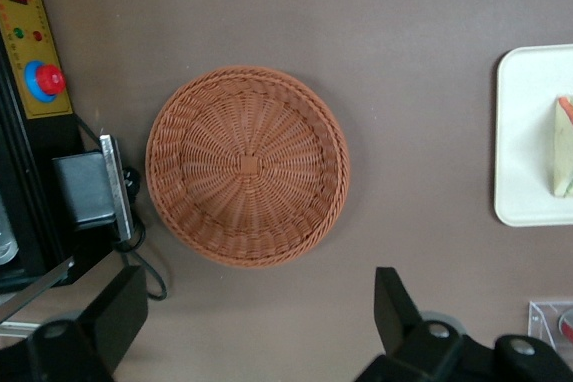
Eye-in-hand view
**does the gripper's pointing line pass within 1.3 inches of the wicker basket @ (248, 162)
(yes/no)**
no

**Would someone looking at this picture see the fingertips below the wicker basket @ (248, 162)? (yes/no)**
yes

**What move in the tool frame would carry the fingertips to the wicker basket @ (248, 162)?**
2.0 inches left, 1.6 inches down and 16.6 inches forward

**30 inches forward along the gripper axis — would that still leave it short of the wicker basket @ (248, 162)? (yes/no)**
no

